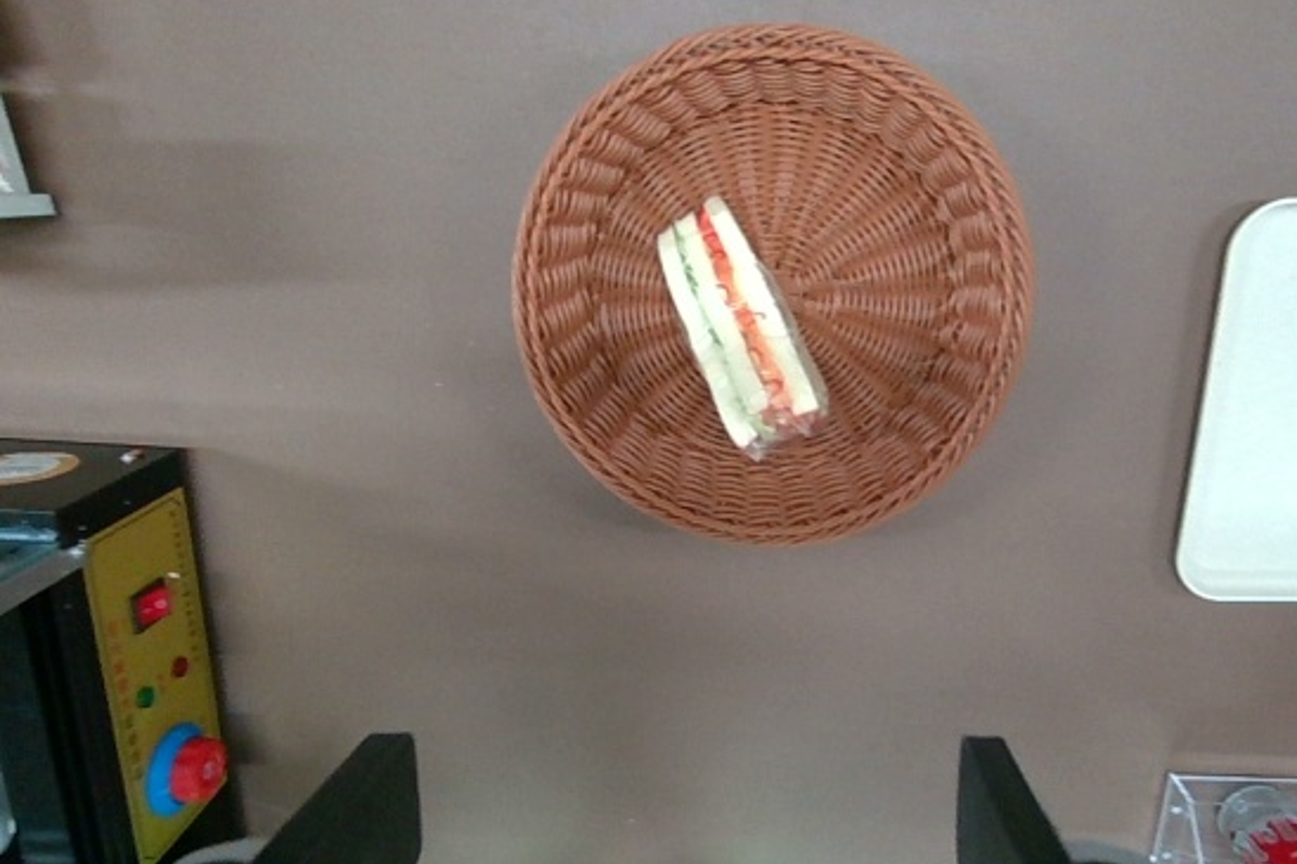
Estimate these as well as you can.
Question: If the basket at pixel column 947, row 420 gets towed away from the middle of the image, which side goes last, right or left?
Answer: left

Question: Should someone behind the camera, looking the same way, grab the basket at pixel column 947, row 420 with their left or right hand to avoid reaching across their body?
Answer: right

